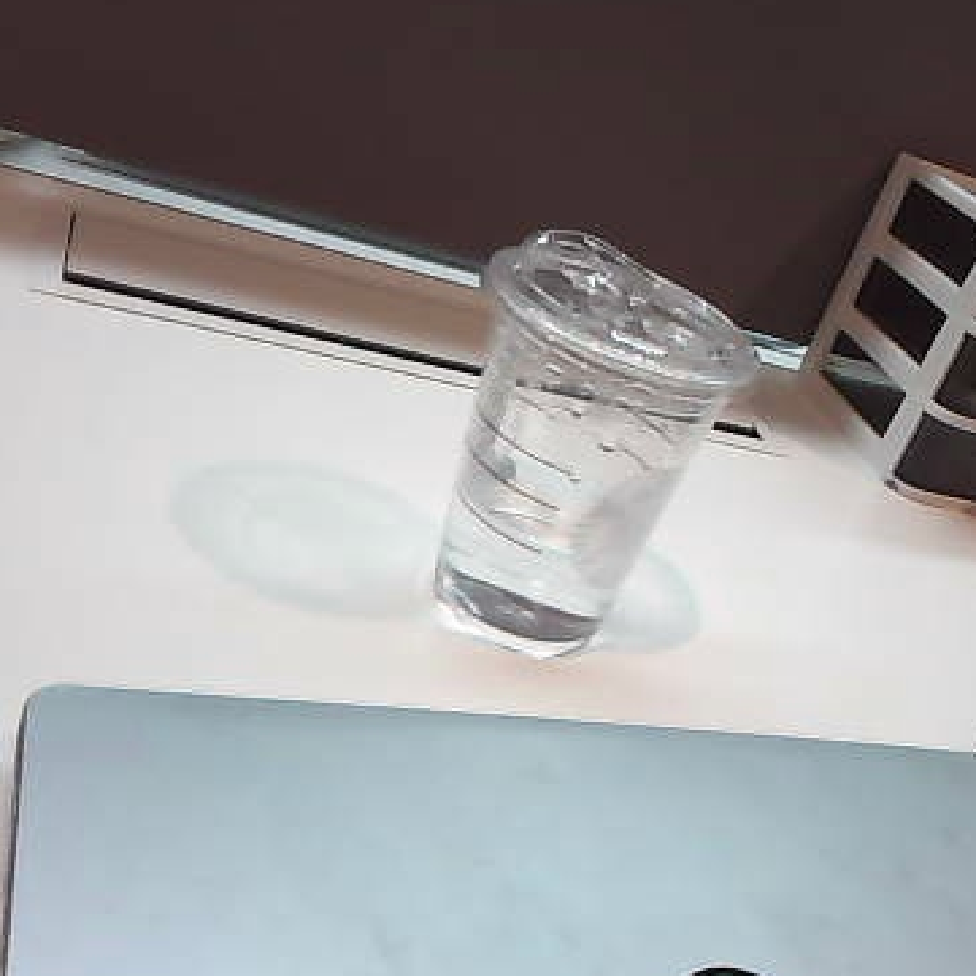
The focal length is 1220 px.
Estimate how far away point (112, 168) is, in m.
0.68
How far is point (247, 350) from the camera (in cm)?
55.3
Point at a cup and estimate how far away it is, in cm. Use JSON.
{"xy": [612, 371], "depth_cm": 36.6}
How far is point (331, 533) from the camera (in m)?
0.45
